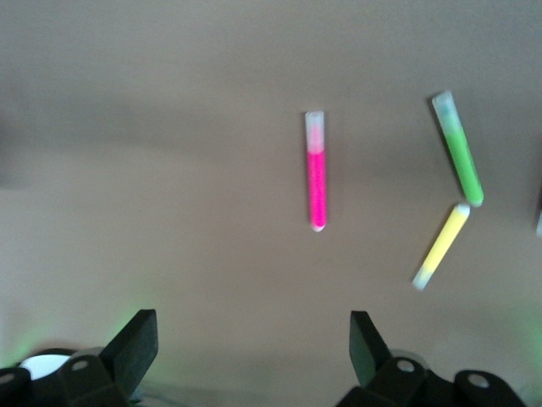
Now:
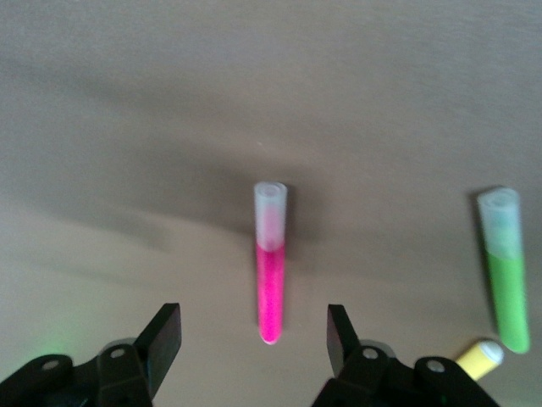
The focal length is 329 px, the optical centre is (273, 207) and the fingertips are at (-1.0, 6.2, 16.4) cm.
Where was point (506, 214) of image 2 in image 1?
[447, 105]
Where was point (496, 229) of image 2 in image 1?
[445, 116]
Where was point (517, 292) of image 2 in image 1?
[466, 156]
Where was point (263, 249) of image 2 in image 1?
[312, 154]
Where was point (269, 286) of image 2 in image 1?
[317, 181]
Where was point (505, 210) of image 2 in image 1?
[446, 103]
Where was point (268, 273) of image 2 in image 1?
[316, 171]
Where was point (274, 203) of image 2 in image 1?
[317, 122]
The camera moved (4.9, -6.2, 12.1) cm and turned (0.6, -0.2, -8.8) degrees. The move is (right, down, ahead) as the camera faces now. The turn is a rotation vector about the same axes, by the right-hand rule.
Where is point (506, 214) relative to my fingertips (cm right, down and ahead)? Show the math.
In image 1: (447, 105)
Lens distortion: small
Corrected for the turn = (447, 105) rotated by (-0.6, 0.2, 8.8) degrees = (461, 136)
Shift in y = 136 - 214 = -78 px
Pixels from centre = 136 - 207 = -71 px
Depth = (focal length * move down - pixels from centre * move ahead) / shift = (329 * (-6.2) - (-71) * 12.1) / (-78) = (-2039.8 - (-859.1)) / (-78) = -1180.7 / (-78) = 15.1 cm
Right of the camera = (x - centre x) * depth / focal length = (506 - 273) * 15.1 / 329 = 10.7 cm
Down from the camera = (y - centre y) * depth / focal length = (214 - 207) * 15.1 / 329 = 0.3 cm
Offset = (right, down, depth) - fingertips = (10.7, 0.3, 15.1) - (-1.0, 6.2, 16.4) = (11.7, -5.9, -1.3) cm
Is that point where the fingertips would close? no
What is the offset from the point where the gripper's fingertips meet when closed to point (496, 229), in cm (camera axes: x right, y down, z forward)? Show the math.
In image 1: (445, 116)
Lens distortion: small
Corrected for the turn = (445, 116) rotated by (-0.6, 0.2, 8.8) degrees = (458, 147)
Shift in y = 147 - 229 = -82 px
Pixels from centre = 147 - 207 = -60 px
Depth = (focal length * move down - pixels from centre * move ahead) / shift = (329 * (-6.2) - (-60) * 12.1) / (-82) = (-2039.8 - (-726)) / (-82) = -1313.8 / (-82) = 16.0 cm
Right of the camera ≈ 11.0 cm
Down from the camera ≈ 1.1 cm
Offset = (right, down, depth) - fingertips = (11.0, 1.1, 16.0) - (-1.0, 6.2, 16.4) = (12.0, -5.1, -0.4) cm
Is that point where the fingertips would close? no
